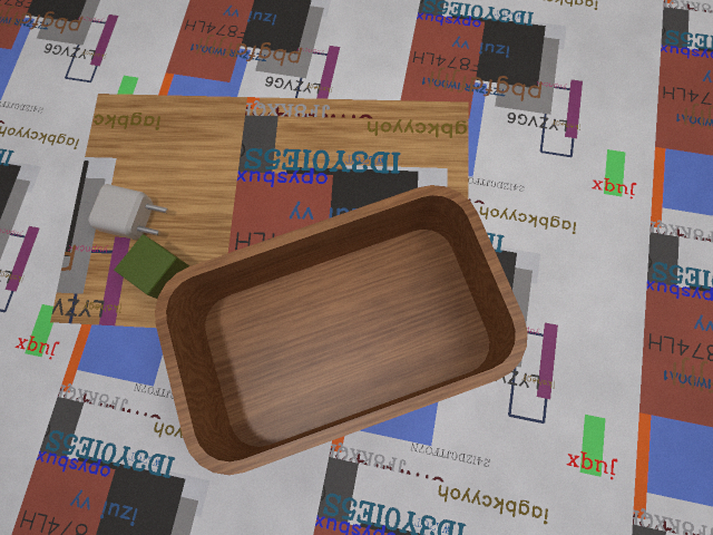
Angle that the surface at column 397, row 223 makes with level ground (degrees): 90
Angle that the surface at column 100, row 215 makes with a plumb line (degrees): 88
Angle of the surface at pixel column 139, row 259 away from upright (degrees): 90
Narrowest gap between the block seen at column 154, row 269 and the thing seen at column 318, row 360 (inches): 1.0
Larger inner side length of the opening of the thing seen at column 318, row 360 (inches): 7.7
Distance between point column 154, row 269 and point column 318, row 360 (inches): 5.3
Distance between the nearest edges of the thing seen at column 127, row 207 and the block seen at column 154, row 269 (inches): 0.2
